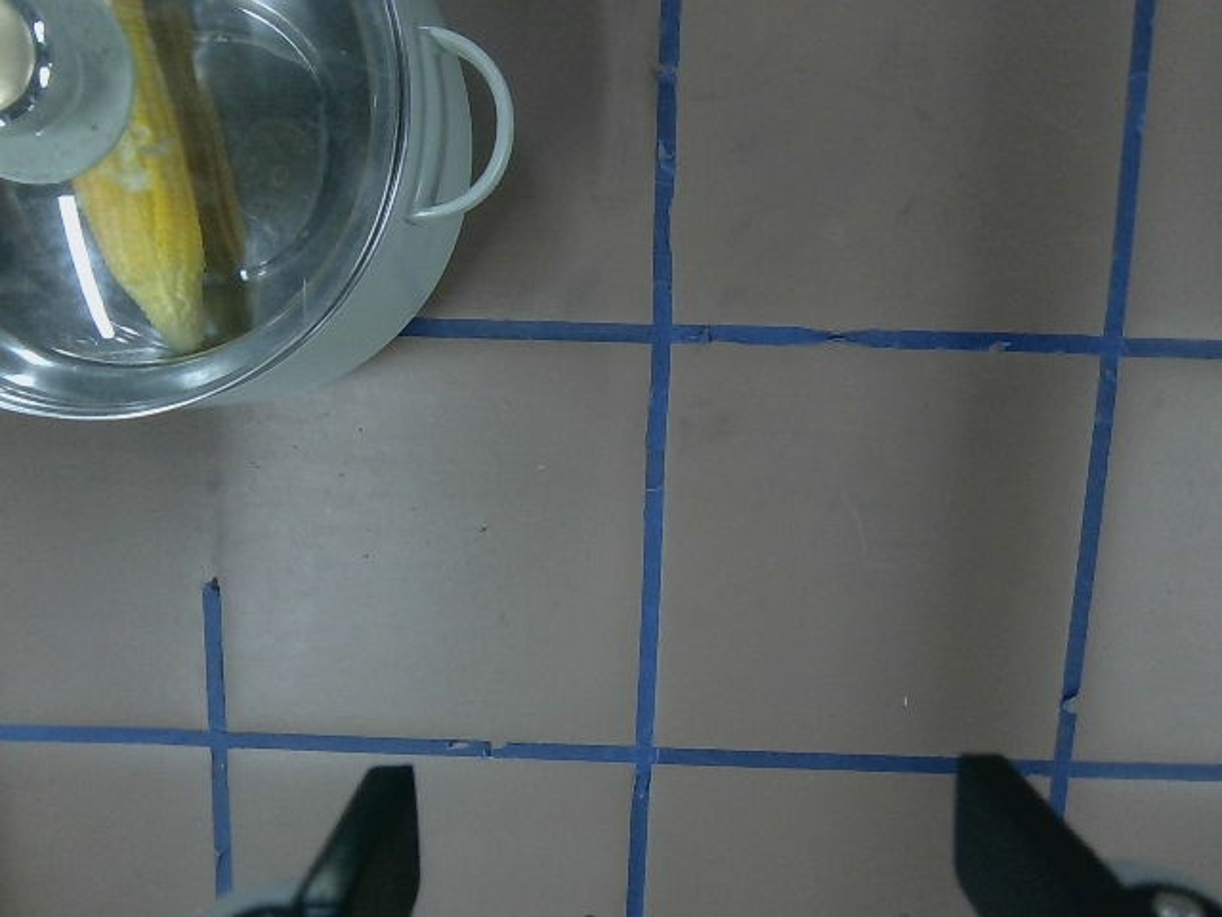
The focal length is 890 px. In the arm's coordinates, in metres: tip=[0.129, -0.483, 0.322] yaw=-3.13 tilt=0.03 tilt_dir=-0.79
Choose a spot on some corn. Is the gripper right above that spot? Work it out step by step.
Corn: pixel (138, 199)
Where the gripper would land: (651, 511)
Offset right in the picture: about -0.217 m
Offset up in the picture: about 0.154 m
Picture right, in the arm's axes = (cos(yaw), sin(yaw)) = (cos(-3.13), sin(-3.13)) = (-1.000, -0.012)
Picture up, in the arm's axes = (-sin(yaw), cos(yaw)) = (0.012, -1.000)
Move = offset right * picture right + offset up * picture up = -0.217 * (-1.000, -0.012) + 0.154 * (0.012, -1.000) = (0.219, -0.151) m
Target = tip + move = (0.129, -0.483) + (0.219, -0.151) = (0.348, -0.634) m
Distance to move = sqrt(0.219^2 + (-0.151)^2) = 0.266 m
Lined up (within 0.02 m)? 0.266 >= 0.02, so no
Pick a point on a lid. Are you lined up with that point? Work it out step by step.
Lid: pixel (180, 247)
Where the gripper would land: (651, 511)
Offset right in the picture: about -0.205 m
Offset up in the picture: about 0.135 m
Picture right, in the arm's axes = (cos(yaw), sin(yaw)) = (cos(-3.13), sin(-3.13)) = (-1.000, -0.012)
Picture up, in the arm's axes = (-sin(yaw), cos(yaw)) = (0.012, -1.000)
Move = offset right * picture right + offset up * picture up = -0.205 * (-1.000, -0.012) + 0.135 * (0.012, -1.000) = (0.207, -0.133) m
Target = tip + move = (0.129, -0.483) + (0.207, -0.133) = (0.336, -0.616) m
Distance to move = sqrt(0.207^2 + (-0.133)^2) = 0.246 m
Lined up (within 0.02 m)? 0.246 >= 0.02, so no
